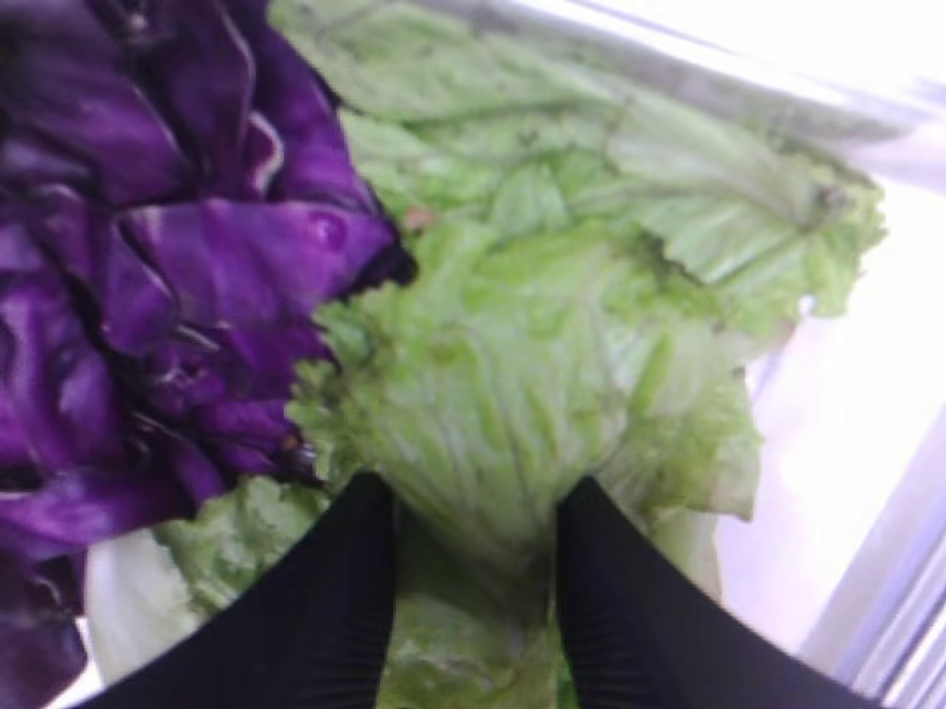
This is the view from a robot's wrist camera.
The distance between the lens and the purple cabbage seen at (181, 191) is 4 inches.
